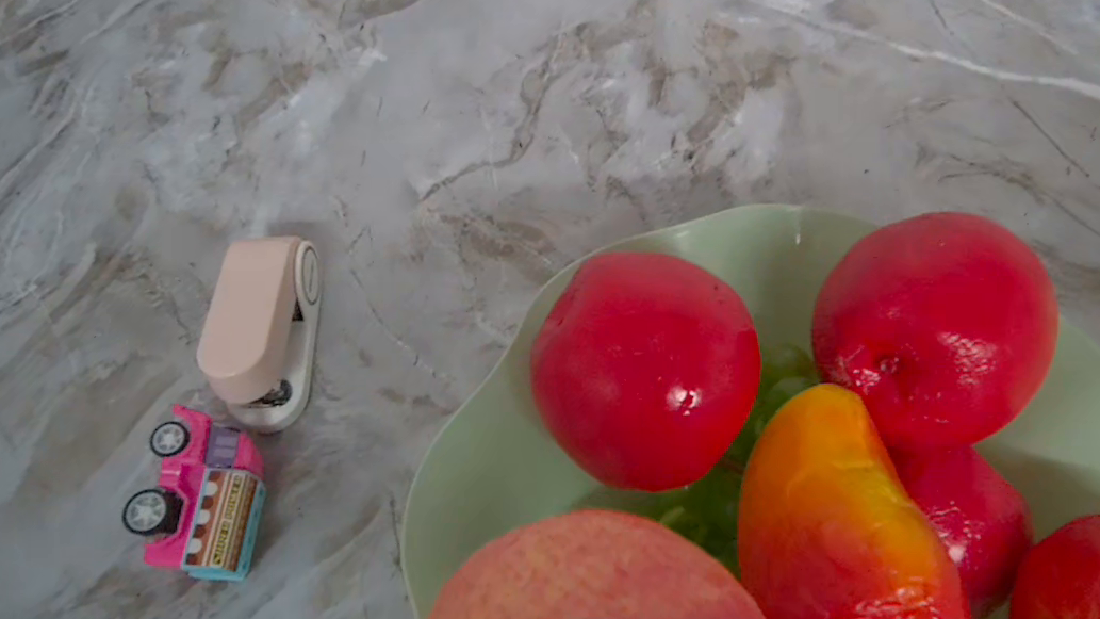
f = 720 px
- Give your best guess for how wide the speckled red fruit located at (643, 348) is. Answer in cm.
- 5.5 centimeters
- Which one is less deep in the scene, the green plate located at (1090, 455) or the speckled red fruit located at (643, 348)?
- The speckled red fruit
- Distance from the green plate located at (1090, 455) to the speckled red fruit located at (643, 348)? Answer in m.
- 0.148 meters
